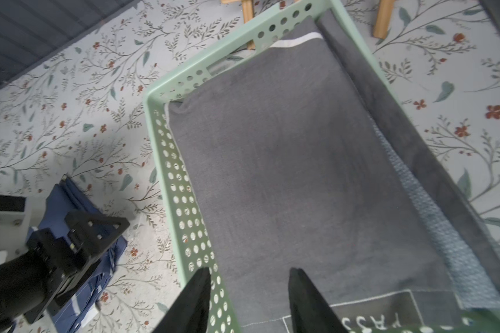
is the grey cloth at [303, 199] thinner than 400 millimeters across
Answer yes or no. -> Yes.
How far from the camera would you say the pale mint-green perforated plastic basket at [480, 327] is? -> 150 millimeters.
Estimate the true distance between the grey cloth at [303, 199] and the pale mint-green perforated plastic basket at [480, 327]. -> 158 millimeters.
